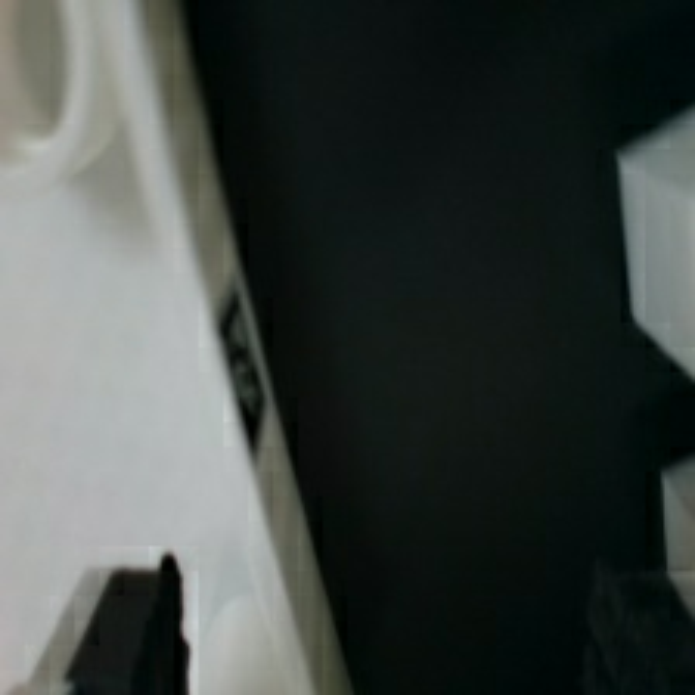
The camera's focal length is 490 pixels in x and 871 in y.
Question: Distance between the spot at pixel x=336, y=138 and the spot at pixel x=594, y=519 please
[A] 10.7 cm
[B] 19.7 cm
[C] 5.8 cm
[D] 3.1 cm
Answer: A

Question: Depth reading at the spot at pixel x=290, y=556?
[A] 40.7 cm
[B] 23.1 cm
[C] 13.1 cm
[D] 71.8 cm
Answer: C

Question: Which is farther out, the spot at pixel x=336, y=138 or the spot at pixel x=162, y=147?
[A] the spot at pixel x=336, y=138
[B] the spot at pixel x=162, y=147
Answer: A

